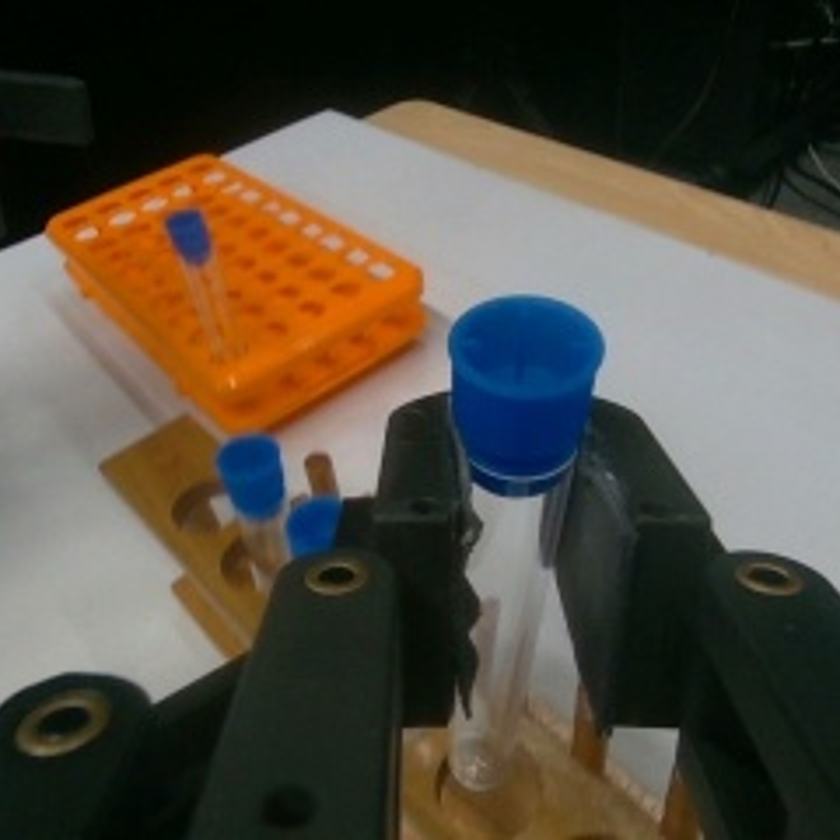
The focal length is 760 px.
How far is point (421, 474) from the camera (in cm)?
7.9
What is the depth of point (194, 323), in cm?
38.0
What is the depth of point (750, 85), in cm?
151.6
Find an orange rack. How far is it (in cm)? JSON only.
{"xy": [323, 288], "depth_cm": 38.5}
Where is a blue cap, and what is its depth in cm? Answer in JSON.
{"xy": [523, 341], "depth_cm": 7.2}
